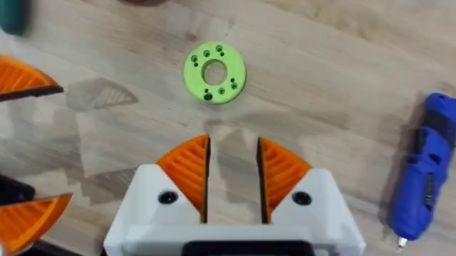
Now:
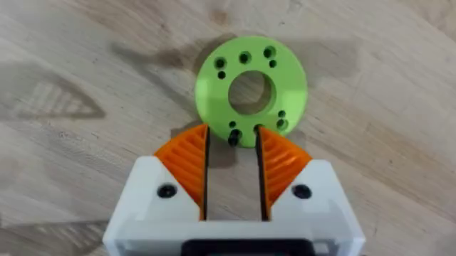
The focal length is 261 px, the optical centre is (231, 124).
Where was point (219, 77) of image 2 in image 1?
[195, 65]
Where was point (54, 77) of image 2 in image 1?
[111, 83]
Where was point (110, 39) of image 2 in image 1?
[138, 59]
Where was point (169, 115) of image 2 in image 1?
[172, 95]
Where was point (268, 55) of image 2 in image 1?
[219, 50]
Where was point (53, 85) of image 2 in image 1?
[110, 88]
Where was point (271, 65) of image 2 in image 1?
[221, 55]
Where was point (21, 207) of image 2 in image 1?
[96, 162]
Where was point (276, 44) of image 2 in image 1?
[222, 44]
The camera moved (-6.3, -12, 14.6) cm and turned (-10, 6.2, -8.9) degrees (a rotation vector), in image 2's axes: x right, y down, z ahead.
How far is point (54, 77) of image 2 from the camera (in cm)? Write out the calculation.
Match in image 1: (111, 83)
Lens distortion: small
Corrected for the turn = (111, 83) rotated by (10, -6.2, 8.9) degrees = (80, 8)
Parallax in y = 8 - 77 = -69 px
Pixels from centre = 8 - 124 = -116 px
Depth = (focal length · move down - pixels from centre · move ahead) / parallax = (261 · (-12) - (-116) · 14.6) / (-69) = (-3132 - (-1693.6)) / (-69) = -1438.4 / (-69) = 20.8 cm
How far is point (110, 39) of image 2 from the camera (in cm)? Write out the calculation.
Match in image 1: (138, 59)
Lens distortion: small
Corrected for the turn = (138, 59) rotated by (10, -6.2, 8.9) degrees = (114, -14)
Parallax in y = -14 - 39 = -53 px
Pixels from centre = -14 - 124 = -138 px
Depth = (focal length · move down - pixels from centre · move ahead) / parallax = (261 · (-12) - (-138) · 14.6) / (-53) = (-3132 - (-2014.8)) / (-53) = -1117.2 / (-53) = 21.1 cm
